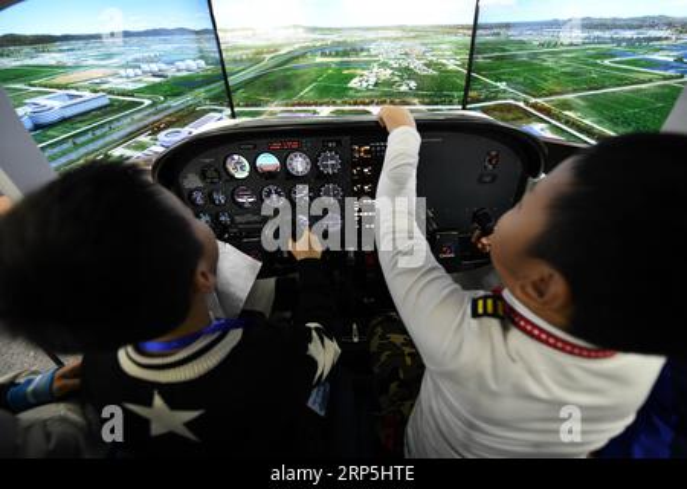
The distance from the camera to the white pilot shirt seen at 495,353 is 51.5 cm.
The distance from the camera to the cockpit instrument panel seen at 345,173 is 117.6 cm.
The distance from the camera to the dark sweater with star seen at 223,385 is 52.4 cm.
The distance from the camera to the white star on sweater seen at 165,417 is 51.9 cm.
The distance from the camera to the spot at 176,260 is 48.5 cm.
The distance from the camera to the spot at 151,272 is 46.1 cm.
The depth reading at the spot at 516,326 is 51.8 cm.
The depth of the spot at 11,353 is 149.2 cm.
